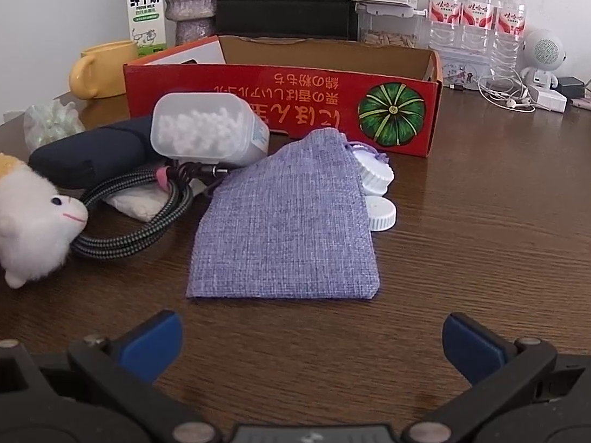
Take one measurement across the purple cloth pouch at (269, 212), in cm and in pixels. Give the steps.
True span ≈ 9.4 cm
Edge pixels: (206, 212), (366, 213)
Span in pixels = √((366 − 206)² + (213 − 212)²) = 160 px
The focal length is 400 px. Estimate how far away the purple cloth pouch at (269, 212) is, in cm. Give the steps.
Depth = focal length × true span ÷ span in pixels = 400 × 9.4 ÷ 160 = 23.5 cm
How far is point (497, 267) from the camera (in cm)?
22.4
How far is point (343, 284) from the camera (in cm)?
19.9
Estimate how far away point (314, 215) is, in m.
0.226
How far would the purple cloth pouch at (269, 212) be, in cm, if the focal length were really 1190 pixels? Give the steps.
Depth = focal length × true span ÷ span in pixels = 1190 × 9.4 ÷ 160 = 69.9 cm
